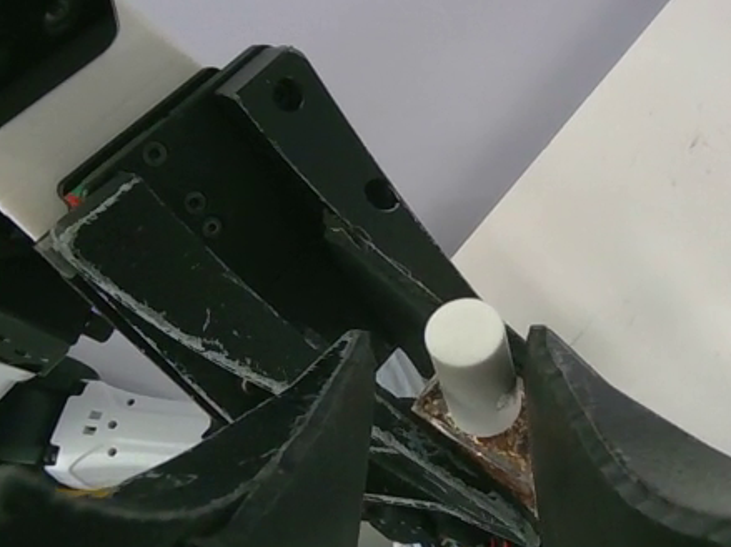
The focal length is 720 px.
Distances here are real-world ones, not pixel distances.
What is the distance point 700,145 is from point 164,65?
1.603 feet

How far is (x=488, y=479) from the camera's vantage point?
16.0cm

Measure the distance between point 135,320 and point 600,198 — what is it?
520mm

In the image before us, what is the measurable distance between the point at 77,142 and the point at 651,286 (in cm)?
45.0

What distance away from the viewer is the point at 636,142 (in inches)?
23.88

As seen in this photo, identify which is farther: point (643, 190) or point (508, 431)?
point (643, 190)

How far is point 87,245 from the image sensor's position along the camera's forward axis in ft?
0.505

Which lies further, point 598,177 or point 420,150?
point 420,150

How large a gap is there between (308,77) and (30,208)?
0.069 m

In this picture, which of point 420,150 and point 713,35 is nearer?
point 713,35

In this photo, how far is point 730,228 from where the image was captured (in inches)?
19.26

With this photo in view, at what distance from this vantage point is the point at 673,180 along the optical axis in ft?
1.817

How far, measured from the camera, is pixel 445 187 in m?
0.759

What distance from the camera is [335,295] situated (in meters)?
0.200

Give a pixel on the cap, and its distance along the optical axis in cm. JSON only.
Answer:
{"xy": [473, 353], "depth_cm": 13.2}

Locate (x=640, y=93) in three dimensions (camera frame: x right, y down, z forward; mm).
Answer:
(255, -167, 634)

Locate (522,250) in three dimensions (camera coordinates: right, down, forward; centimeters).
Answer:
(14.8, -2.2, 66.3)

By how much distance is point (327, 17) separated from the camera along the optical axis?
64.9 cm
